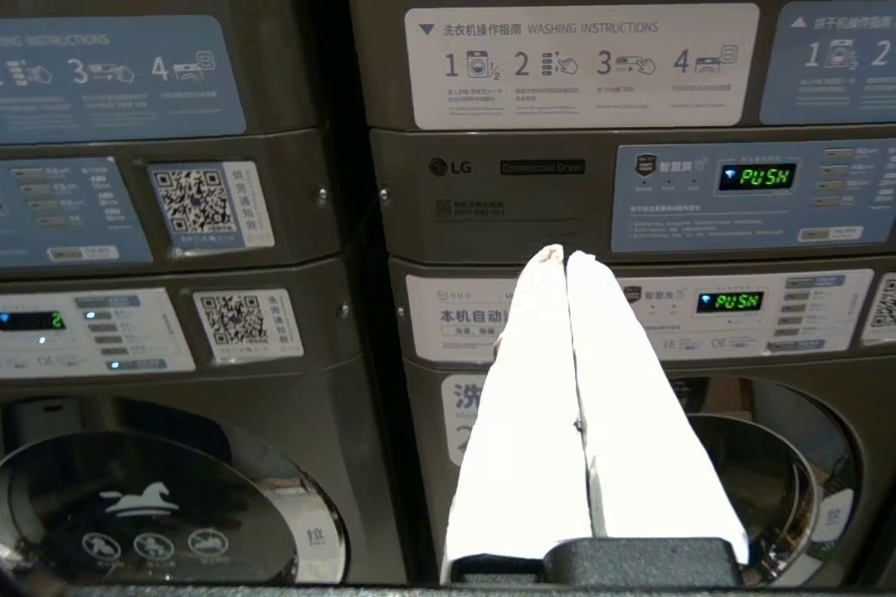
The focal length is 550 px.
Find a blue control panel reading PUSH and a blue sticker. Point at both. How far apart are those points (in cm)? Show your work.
Blue control panel reading PUSH: at (718, 196), depth ≈ 50.7 cm
Blue sticker: at (881, 60), depth ≈ 45.4 cm
Gap in the image plane ≈ 15.8 cm
Depth gap = 50.7 - 45.4 = 5.3 cm
Total distance = sqrt(gap in the image plane^2 + depth gap^2) = sqrt(15.8^2 + 5.3^2) = 16.7 cm
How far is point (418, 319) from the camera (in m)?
0.590
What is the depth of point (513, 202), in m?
0.511
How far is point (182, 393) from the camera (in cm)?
61.8
